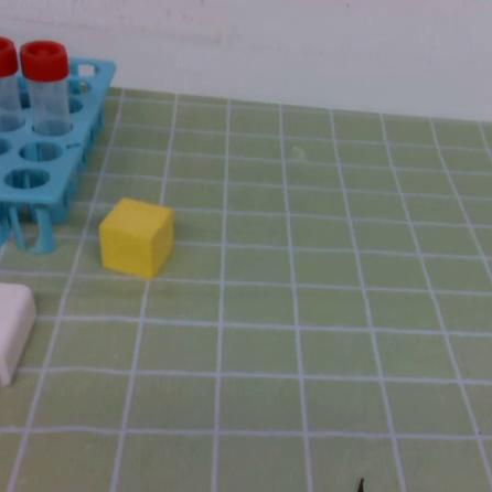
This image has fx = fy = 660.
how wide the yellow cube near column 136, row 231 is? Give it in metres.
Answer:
approximately 0.050 metres
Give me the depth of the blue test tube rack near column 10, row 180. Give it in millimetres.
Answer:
approximately 425 millimetres
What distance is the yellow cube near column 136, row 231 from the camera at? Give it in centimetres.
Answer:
approximately 42.0 centimetres
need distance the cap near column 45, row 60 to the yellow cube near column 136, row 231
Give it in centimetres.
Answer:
approximately 12.2 centimetres
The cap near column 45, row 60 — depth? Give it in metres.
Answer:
approximately 0.424 metres
